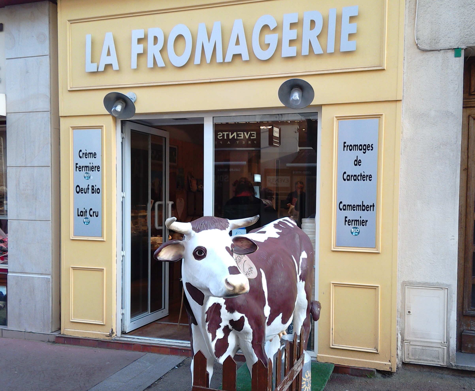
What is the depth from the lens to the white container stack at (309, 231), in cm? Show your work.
Opposite edges: (313, 218), (314, 250)
True size across the view ≈ 37.9 cm
Size in pixels = √((314 - 313)² + (250 - 218)²) = 32 px
Focal length ≈ 430 px
Depth = focal length · true size / size in pixels = 430 · 37.9 / 32 = 509.3 cm
